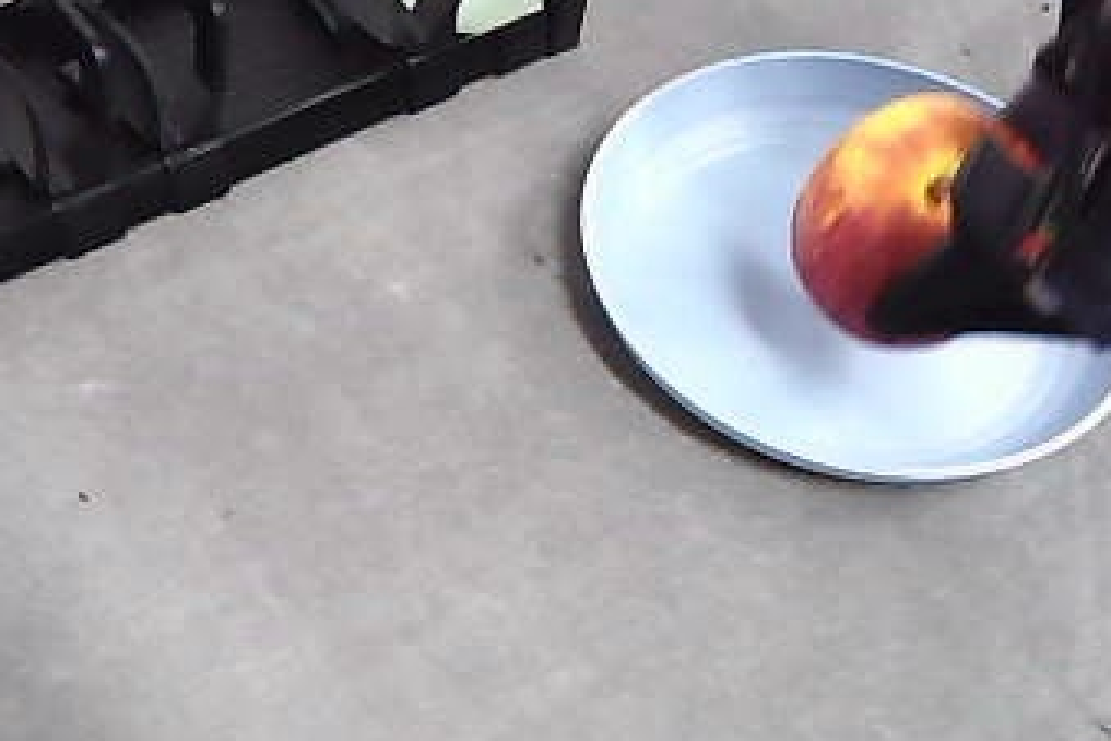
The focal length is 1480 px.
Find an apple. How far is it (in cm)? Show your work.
Position in the image: (876, 204)
Edges: (839, 321), (961, 101)
Apparent span = sqrt((961 - 839)^2 + (321 - 101)^2) = 252 px
Actual span: about 7.8 cm
Distance from the camera = focal length * actual span / apparent span = 1480 * 7.8 / 252 = 45.8 cm
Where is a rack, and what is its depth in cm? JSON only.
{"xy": [47, 122], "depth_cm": 54.4}
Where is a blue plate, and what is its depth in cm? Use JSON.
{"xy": [702, 172], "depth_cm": 56.7}
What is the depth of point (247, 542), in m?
0.477
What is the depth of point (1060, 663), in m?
0.468
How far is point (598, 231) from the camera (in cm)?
53.4
